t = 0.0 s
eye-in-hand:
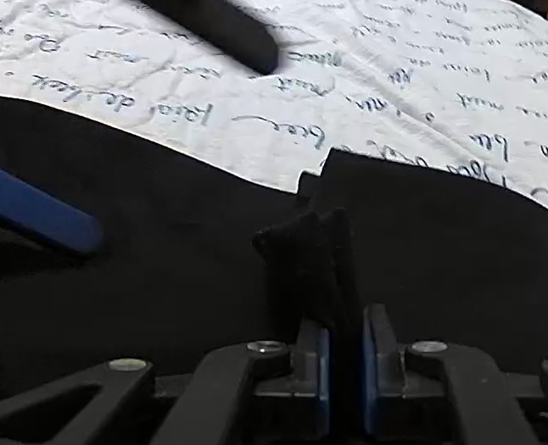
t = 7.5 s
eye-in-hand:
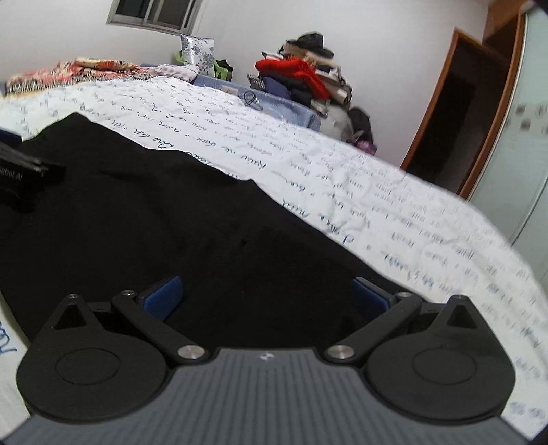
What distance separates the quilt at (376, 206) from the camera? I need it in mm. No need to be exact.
Depth: 360 mm.
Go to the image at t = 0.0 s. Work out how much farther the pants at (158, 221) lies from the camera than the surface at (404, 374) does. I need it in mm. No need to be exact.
My estimate is 140 mm.
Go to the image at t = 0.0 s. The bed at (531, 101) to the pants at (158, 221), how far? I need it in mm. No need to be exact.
About 296 mm, straight-line.
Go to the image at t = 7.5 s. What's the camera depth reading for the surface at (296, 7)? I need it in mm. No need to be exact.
Somewhere near 2183 mm.
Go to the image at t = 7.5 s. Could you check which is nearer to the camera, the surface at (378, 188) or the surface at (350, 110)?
Going with the surface at (378, 188).
